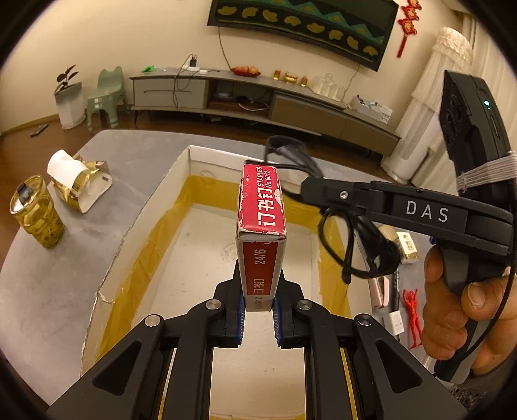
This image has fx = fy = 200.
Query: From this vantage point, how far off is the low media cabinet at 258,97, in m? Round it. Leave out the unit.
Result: 1.47
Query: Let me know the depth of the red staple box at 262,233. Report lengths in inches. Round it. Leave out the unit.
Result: 2
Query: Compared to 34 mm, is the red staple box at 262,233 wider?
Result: no
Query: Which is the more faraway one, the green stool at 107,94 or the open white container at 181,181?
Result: green stool
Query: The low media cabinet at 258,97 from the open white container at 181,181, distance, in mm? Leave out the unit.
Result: 1544
